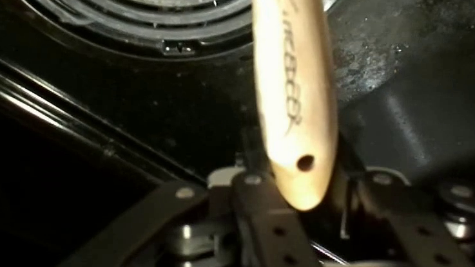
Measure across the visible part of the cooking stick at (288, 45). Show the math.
Real size ≈ 2.2 cm
Edge pixels: (254, 48), (329, 42)
Apparent size = sqrt((329 - 254)^2 + (48 - 42)^2) = 75 px
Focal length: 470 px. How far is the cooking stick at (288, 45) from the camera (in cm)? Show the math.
Distance = focal length * real size / apparent size = 470 * 2.2 / 75 = 13.8 cm
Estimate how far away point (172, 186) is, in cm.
12.2
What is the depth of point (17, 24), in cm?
29.3
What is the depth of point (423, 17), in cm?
28.9
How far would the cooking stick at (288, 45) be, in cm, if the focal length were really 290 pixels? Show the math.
Distance = focal length * real size / apparent size = 290 * 2.2 / 75 = 8.5 cm
